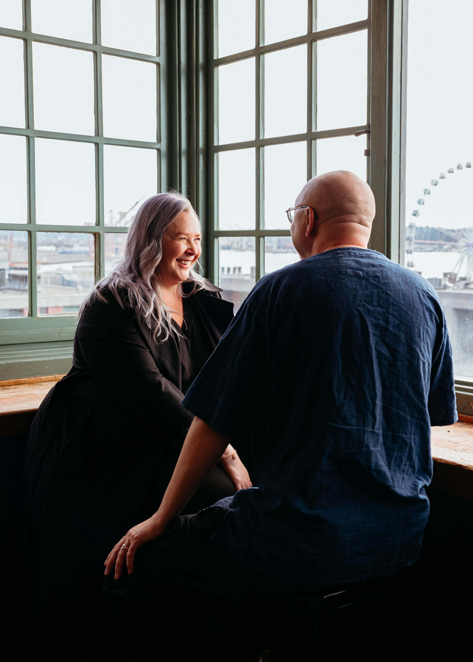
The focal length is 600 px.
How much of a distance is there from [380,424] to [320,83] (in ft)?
5.30

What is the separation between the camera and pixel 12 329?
2497 millimetres

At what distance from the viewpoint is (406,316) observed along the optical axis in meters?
1.25

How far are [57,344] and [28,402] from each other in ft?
1.64

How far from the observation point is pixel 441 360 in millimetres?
1394

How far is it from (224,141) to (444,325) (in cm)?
176

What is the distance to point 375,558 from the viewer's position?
3.98 ft

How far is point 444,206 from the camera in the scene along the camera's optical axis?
6.58 feet

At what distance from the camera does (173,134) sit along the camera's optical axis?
2866mm

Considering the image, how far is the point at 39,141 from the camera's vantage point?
253 cm

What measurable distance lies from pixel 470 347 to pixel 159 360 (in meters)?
1.02

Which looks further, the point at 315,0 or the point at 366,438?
the point at 315,0

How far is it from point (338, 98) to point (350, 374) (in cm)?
146

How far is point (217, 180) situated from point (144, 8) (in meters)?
0.84

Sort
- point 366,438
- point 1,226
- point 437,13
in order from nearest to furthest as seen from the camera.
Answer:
point 366,438, point 437,13, point 1,226

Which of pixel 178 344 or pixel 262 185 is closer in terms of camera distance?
pixel 178 344

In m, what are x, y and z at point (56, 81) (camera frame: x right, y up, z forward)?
(-0.76, 1.05, 2.54)

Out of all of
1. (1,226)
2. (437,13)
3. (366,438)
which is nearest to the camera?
(366,438)

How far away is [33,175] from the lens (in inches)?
98.7

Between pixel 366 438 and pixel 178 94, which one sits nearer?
pixel 366 438

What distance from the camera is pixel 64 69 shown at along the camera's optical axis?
2.55 m

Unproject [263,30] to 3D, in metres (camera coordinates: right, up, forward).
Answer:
(0.11, 1.27, 2.54)

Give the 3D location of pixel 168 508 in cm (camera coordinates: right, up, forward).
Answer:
(-15, -40, 136)
